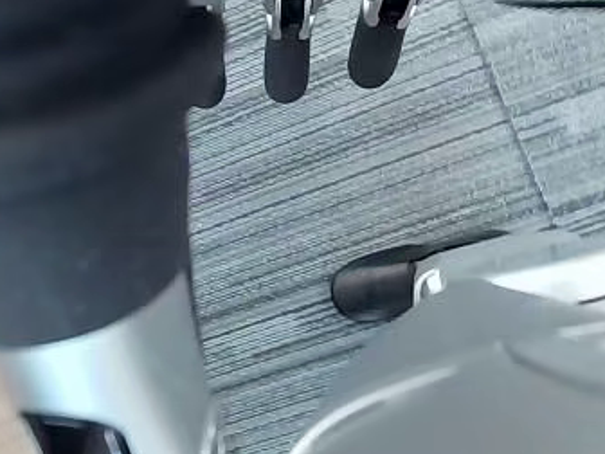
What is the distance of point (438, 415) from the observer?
14.1cm

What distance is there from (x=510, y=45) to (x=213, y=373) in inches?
18.04

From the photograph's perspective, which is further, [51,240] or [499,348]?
[499,348]

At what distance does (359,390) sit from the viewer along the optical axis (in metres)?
0.178

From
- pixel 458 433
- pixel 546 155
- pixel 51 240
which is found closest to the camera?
pixel 51 240

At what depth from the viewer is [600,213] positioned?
574 millimetres

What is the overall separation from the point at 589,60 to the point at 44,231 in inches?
25.03

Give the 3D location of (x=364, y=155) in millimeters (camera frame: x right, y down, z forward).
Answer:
(63, -75, 591)

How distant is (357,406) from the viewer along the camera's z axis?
0.163m

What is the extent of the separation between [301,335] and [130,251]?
534 millimetres

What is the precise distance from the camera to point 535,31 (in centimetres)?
58.9

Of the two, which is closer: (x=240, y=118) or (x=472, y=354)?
(x=472, y=354)

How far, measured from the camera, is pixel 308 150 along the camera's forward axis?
59.4cm

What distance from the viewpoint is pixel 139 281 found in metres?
0.062

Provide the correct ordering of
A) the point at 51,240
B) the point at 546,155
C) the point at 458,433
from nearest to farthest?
the point at 51,240, the point at 458,433, the point at 546,155

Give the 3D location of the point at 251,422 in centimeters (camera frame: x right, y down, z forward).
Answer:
(-5.5, 20.6, 57.9)

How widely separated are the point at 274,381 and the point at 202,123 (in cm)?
29.1

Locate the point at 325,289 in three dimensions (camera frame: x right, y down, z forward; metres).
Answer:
(0.022, 0.065, 0.584)

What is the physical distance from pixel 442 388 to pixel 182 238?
104 mm

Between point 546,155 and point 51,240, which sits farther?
point 546,155

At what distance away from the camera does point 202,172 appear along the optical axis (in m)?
0.599

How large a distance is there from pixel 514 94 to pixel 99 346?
0.593m

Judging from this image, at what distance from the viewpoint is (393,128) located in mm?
591
